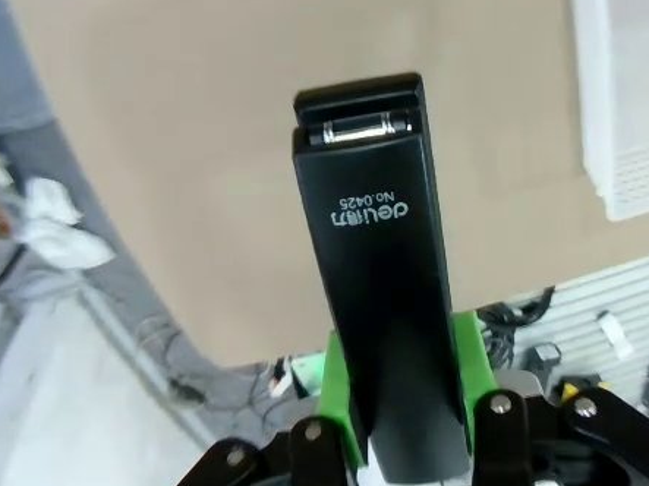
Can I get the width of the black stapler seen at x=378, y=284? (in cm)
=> 2.7
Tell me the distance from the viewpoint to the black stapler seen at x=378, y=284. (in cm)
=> 11.4
